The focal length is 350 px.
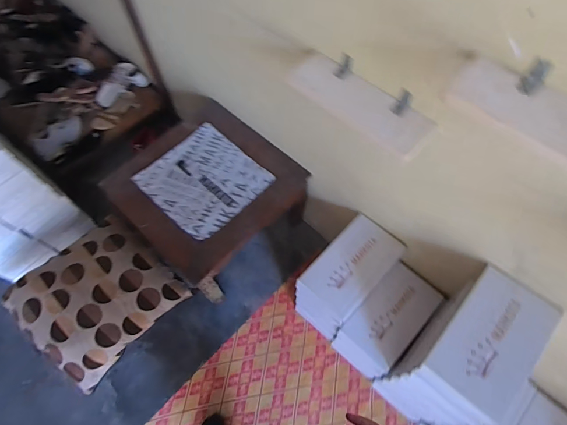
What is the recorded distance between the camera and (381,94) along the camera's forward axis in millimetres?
685

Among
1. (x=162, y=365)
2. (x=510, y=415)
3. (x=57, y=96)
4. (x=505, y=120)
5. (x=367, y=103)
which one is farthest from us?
(x=57, y=96)

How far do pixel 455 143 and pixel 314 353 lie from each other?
0.871 metres

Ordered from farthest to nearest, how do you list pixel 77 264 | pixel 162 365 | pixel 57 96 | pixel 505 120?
pixel 57 96
pixel 162 365
pixel 77 264
pixel 505 120

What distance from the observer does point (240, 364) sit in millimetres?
1224

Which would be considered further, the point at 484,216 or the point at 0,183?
the point at 0,183

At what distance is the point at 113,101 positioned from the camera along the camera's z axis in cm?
161.0

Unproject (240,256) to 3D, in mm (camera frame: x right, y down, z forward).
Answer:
(-168, 175, 1403)

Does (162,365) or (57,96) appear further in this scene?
(57,96)

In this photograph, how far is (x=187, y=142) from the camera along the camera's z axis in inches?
47.46

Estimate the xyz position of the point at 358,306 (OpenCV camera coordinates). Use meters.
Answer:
(0.212, 0.265, 0.995)

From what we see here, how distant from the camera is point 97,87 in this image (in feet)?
5.236

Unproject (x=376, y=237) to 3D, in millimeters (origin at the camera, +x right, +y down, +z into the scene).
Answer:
(268, 73, 1019)

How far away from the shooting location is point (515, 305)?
0.752m

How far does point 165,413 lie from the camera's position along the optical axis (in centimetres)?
116.3

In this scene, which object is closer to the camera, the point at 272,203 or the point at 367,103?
the point at 367,103

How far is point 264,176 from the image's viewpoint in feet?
3.723

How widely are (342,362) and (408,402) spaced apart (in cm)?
23.7

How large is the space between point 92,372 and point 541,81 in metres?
1.244

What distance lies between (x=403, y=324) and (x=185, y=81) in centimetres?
110.3

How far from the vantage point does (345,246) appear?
1.014m

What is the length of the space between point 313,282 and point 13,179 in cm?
92.2

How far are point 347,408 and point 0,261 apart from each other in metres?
1.234
